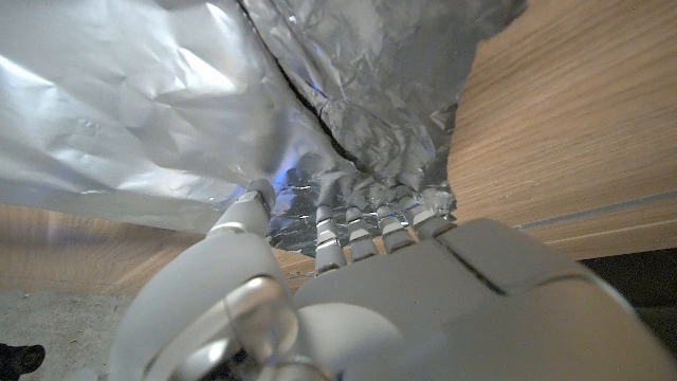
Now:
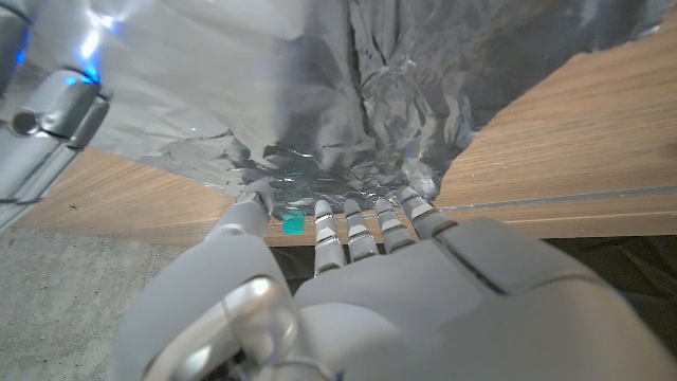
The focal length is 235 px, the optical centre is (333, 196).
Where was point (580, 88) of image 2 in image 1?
[574, 110]
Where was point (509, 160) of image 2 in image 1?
[538, 177]
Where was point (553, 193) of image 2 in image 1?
[607, 200]
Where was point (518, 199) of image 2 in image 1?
[570, 212]
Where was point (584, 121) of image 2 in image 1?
[596, 132]
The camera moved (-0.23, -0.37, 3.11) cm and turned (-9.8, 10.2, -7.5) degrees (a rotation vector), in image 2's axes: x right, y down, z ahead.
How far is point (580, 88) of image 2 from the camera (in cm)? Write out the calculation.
Match in image 1: (574, 110)
Lens distortion: small, but non-square pixels can throw off triangulation
Estimated depth ≈ 10.8 cm
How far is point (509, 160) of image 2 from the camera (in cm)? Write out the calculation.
Match in image 1: (538, 177)
Lens distortion: small
Corrected for the turn = (538, 177) rotated by (9.8, -10.2, 7.5) degrees = (480, 162)
Shift in x = 480 - 509 = -29 px
Pixels from centre = 480 - 333 = 147 px
Depth = (focal length × move right - pixels from centre × move ahead) / shift = (235 × (-0.23) - 147 × 3.11) / (-29) = (-54.05 - 457.17) / (-29) = -511.22 / (-29) = 17.6 cm
